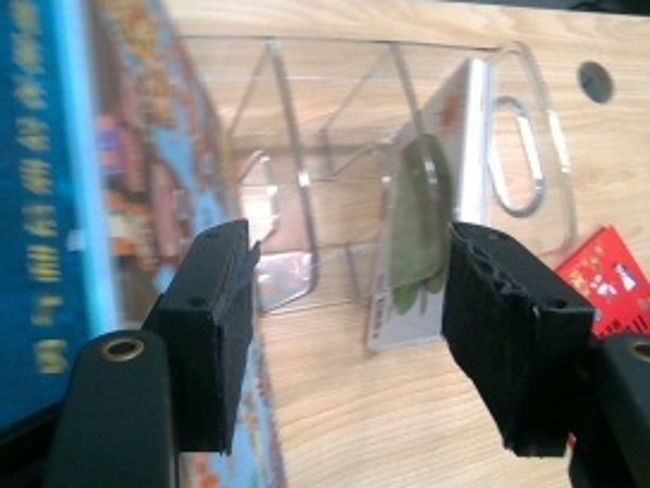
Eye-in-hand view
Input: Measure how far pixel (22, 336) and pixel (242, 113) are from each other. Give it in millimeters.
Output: 344
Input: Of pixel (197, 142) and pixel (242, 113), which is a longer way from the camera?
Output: pixel (242, 113)
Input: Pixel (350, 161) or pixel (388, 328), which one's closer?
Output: pixel (388, 328)
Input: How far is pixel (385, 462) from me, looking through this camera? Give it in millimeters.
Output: 391
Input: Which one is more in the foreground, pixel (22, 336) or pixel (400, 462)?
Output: pixel (22, 336)
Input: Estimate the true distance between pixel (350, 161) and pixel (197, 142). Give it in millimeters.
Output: 209
